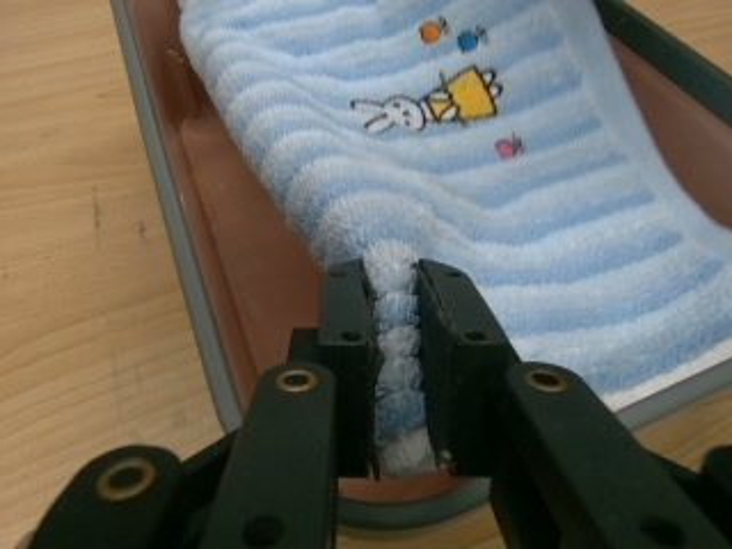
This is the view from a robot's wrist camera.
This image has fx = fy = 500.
Q: Seen from the camera, which is farther off, the spot at pixel (145, 122) or the spot at pixel (28, 357)? Reply in plain English.
A: The spot at pixel (28, 357), by depth.
Q: Camera-to-spot at pixel (309, 374) range? Reply in plain English.
A: Maybe 71 mm.
Q: Estimate depth: the spot at pixel (419, 161). Reply in plain English.
A: 191 mm.
Q: Where along the depth axis is the spot at pixel (506, 399), counting from the camera? Reply in plain English.
A: It's about 71 mm away.
Q: I'm checking: the spot at pixel (518, 46) further than 410 mm from the camera? Answer yes or no.
A: no
Q: Camera-to-spot at pixel (154, 341) range? Reply in plain English.
A: 207 mm.
